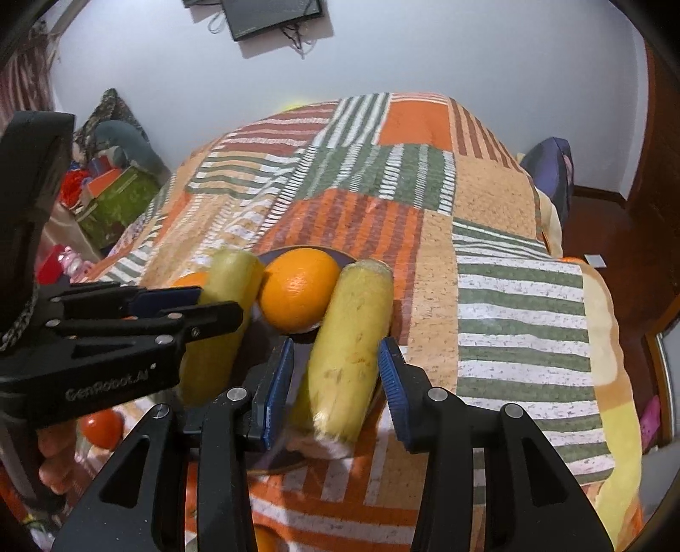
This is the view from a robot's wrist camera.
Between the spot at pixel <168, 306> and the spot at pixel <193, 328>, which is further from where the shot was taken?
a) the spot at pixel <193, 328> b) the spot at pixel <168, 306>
b
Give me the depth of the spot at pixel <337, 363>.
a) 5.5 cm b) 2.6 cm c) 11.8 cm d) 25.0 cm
c
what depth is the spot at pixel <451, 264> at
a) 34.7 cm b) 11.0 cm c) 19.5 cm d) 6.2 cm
c
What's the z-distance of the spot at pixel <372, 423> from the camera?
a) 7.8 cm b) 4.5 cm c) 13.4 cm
c
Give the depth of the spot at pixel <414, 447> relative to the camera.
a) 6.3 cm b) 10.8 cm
a
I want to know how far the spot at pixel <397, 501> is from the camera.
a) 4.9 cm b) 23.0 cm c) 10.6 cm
c
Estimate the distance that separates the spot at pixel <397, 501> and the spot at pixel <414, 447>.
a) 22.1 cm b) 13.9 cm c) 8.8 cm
c
